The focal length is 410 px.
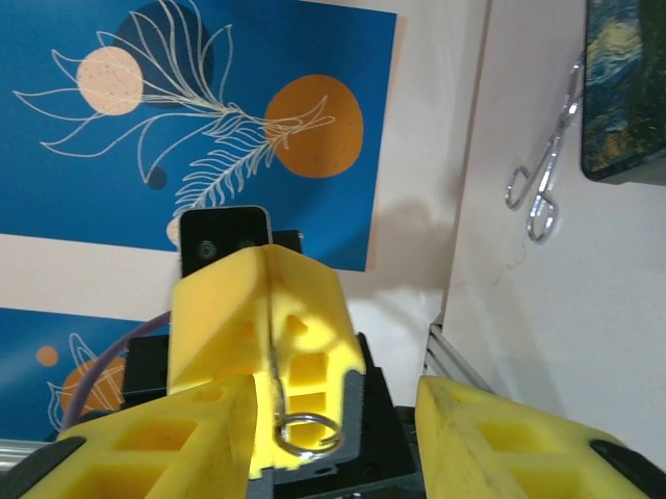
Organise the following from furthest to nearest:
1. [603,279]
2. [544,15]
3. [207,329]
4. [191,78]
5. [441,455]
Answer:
[191,78] > [544,15] > [603,279] > [207,329] > [441,455]

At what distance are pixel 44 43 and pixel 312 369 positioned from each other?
0.760m

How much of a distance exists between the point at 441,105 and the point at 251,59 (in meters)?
0.313

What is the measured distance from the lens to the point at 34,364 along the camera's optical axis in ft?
2.250

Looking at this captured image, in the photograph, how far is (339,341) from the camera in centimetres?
10.3

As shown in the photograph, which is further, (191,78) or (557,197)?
(191,78)

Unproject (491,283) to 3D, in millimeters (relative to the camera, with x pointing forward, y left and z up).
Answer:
(502, -198, -42)

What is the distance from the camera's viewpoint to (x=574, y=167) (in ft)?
1.189

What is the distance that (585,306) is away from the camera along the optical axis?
0.330 m

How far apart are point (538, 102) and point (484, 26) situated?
0.929 ft

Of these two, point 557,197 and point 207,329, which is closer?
point 207,329

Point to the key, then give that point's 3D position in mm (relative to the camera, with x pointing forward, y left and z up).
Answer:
[273,359], at (99, 14, -27)

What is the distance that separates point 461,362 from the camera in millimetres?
564

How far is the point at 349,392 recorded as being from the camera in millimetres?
110

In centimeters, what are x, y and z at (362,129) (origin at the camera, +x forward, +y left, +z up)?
(66.1, -5.1, 19.5)

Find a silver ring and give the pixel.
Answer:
(309, 434)

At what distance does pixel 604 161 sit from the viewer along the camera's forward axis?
0.203 m

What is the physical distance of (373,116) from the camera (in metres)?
0.660

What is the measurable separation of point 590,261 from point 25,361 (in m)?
0.829
